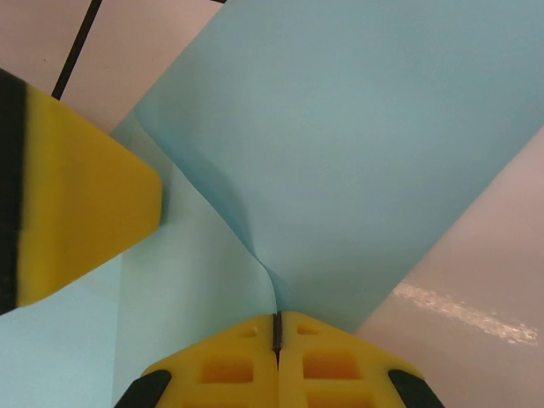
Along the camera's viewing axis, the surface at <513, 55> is 0.10 m out.
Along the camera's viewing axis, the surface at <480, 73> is 0.10 m out.
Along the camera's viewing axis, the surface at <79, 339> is 0.10 m out.
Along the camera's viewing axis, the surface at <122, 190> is 0.07 m out.
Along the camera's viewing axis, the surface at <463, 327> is 0.09 m out.
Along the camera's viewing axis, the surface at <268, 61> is 0.11 m out.
